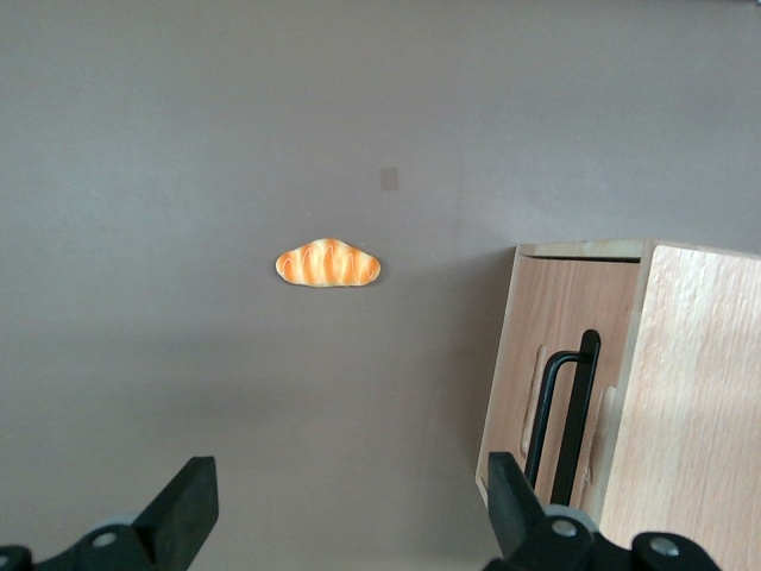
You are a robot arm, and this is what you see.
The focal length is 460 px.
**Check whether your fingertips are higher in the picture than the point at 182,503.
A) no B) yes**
B

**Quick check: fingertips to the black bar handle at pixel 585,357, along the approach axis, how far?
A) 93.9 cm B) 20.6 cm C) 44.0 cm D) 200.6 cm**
B

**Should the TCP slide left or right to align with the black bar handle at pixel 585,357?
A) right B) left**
A

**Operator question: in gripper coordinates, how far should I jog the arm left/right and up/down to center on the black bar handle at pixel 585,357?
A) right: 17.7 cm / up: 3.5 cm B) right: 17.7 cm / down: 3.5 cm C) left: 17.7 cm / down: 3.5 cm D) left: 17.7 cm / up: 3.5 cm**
B

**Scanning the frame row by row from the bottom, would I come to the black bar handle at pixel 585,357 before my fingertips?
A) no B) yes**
A

